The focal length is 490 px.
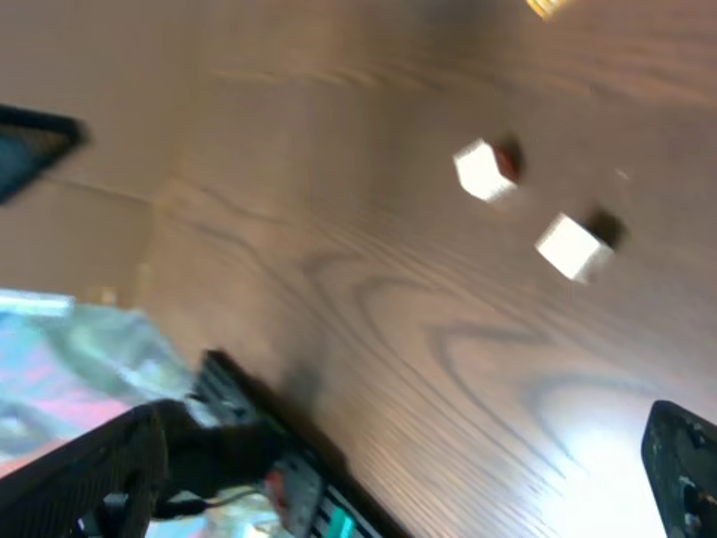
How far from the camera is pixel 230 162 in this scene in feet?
2.48

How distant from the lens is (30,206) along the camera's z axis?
2.843 ft

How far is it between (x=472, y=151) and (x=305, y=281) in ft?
0.87

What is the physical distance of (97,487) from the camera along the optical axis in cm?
8.2

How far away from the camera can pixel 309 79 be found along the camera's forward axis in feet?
2.05

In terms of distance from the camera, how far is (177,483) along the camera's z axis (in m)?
0.43

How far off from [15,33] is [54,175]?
219mm

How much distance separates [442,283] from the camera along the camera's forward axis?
0.42m

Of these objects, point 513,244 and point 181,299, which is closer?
point 513,244

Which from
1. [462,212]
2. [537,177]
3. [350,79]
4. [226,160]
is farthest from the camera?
[226,160]

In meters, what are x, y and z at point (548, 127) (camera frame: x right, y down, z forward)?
(0.148, -0.110, 0.364)

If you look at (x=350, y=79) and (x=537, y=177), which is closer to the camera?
(x=537, y=177)

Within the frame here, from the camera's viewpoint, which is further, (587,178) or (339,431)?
(339,431)

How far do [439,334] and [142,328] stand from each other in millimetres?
690

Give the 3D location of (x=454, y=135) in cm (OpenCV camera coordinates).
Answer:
(8.8, -12.1, 43.4)

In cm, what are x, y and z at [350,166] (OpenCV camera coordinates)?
(-0.8, -11.3, 53.8)

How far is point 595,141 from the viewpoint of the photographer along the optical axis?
335 mm

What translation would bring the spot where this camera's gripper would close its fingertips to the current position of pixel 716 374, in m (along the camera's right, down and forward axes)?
(0.199, 0.026, 0.167)

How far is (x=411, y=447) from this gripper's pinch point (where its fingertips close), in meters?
0.35

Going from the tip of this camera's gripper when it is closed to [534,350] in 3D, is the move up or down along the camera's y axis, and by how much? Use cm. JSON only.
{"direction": "down", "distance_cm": 2.5}

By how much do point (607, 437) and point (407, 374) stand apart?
0.18 m

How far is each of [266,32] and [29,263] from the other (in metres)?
0.59

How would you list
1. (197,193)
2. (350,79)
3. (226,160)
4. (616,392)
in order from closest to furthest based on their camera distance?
(616,392)
(350,79)
(226,160)
(197,193)

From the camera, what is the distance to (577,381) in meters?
0.32

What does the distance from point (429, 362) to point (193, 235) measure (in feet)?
1.76

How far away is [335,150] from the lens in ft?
1.85

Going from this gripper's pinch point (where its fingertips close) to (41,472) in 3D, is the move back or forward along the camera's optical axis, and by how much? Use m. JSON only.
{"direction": "back", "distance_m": 0.022}
